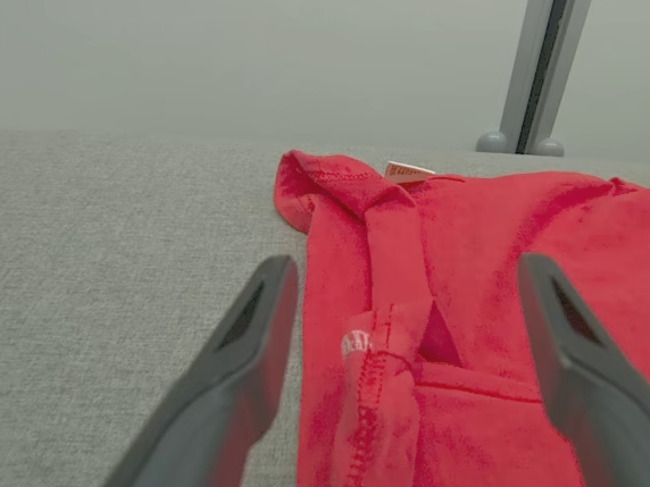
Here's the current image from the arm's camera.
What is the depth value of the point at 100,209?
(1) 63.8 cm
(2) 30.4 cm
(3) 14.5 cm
(2)
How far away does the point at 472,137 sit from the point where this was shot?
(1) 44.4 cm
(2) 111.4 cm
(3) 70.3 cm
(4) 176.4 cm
(3)
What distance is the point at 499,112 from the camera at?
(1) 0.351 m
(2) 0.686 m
(2)
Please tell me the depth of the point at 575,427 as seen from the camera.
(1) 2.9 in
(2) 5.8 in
(1)
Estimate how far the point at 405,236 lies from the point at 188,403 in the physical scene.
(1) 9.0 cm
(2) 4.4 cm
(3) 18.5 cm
(3)
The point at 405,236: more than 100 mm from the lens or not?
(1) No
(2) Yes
(2)
